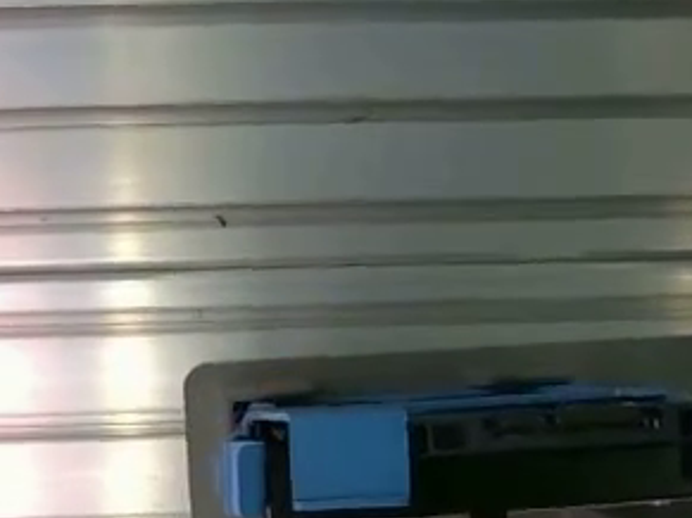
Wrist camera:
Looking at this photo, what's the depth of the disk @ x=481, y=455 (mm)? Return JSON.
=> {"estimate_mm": 210}
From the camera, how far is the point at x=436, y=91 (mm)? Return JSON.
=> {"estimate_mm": 379}
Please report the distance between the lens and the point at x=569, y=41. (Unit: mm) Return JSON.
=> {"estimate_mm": 386}
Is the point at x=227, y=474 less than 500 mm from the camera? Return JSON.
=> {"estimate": true}
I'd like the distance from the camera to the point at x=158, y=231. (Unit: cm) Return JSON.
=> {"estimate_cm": 36.4}
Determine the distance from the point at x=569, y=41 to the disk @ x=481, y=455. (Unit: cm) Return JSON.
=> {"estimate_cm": 22.5}
